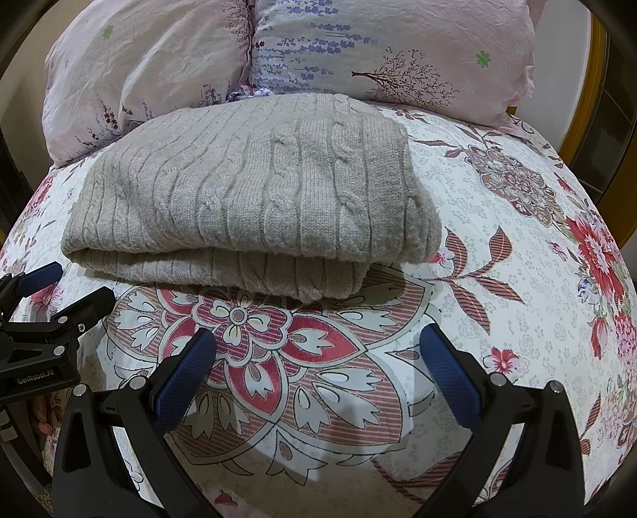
Depth to pixel (302, 61), please. Close to 22.6 centimetres.
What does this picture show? A folded beige cable-knit item lies on a bed with a floral sheet and two pillows, with black gripper jaws in the foreground.
Find which of the sheet near (518, 239) and pixel (215, 211) lies farther from the camera. My answer is the sheet near (518, 239).
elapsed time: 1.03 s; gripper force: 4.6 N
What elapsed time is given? 1.03 s
Where along the depth axis is pixel (331, 98), counting from the camera? The depth is 16.5 centimetres.
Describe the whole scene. A bed is covered with a white sheet patterned with red and pink flowers, and two pale pillows with a plant print rest at the far end. A folded beige cable-knit item sits in front of the pillows. Black gripper jaws with dark blue pads reach in from the bottom and left edges.
Guess how far pixel (152, 171) is from the lens. I'd estimate 9.7 centimetres.
